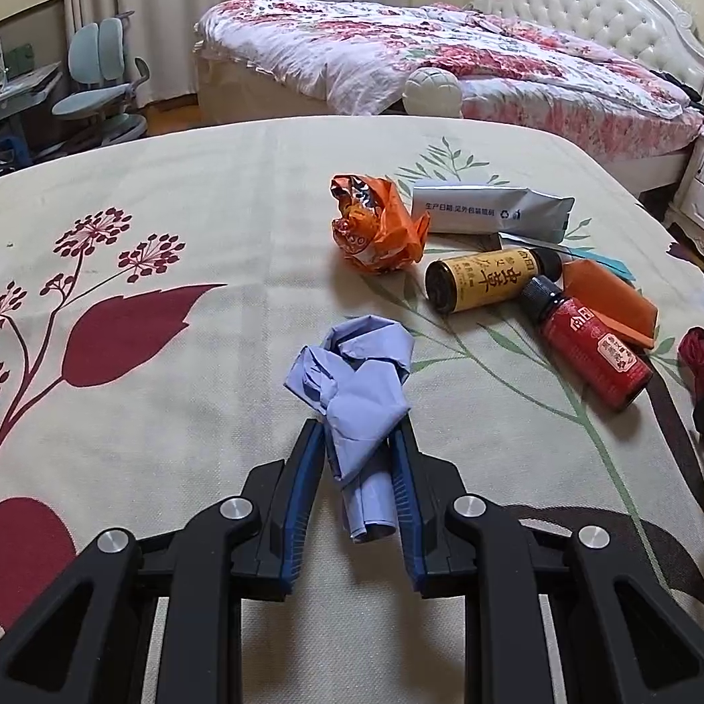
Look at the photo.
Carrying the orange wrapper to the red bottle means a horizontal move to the right in the frame.
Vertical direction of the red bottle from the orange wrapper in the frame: down
